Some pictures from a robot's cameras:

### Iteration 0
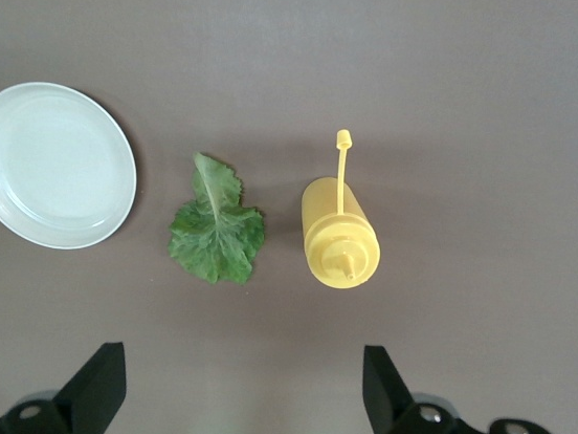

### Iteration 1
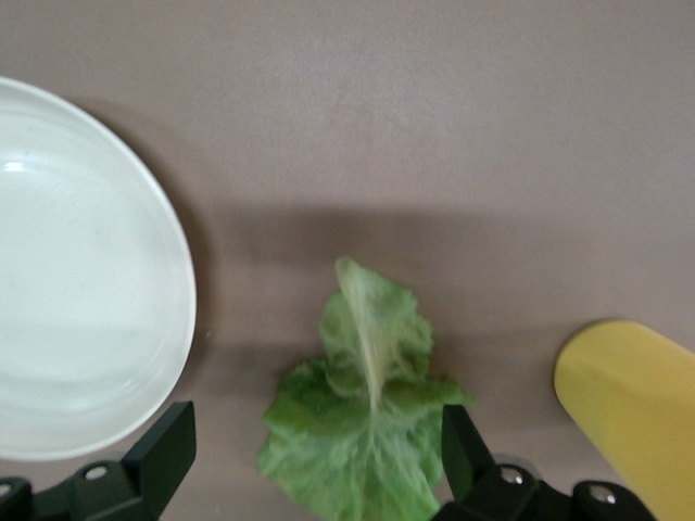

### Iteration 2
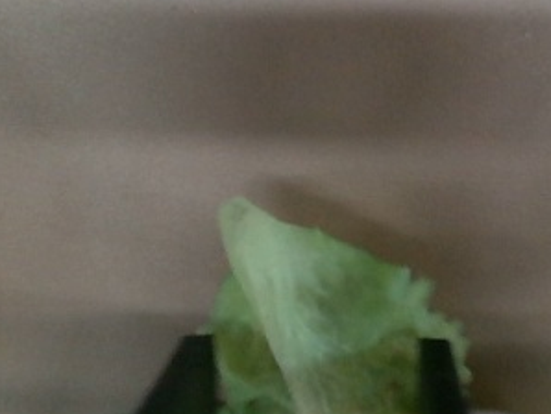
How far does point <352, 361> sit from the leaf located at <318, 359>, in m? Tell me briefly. I'd say 0.008 m.
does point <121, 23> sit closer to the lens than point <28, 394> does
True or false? true
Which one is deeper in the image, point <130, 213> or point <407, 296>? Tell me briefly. Point <130, 213> is deeper.
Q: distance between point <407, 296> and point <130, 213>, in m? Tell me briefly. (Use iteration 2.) Just about 0.069 m.
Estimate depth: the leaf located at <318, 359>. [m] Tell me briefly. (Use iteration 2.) 0.150 m from the camera.
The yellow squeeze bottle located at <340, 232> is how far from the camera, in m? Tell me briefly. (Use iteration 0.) It's about 0.337 m away.
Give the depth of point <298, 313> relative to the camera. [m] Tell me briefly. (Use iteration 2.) Depth: 0.145 m.
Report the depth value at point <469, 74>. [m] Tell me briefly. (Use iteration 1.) Around 0.204 m.
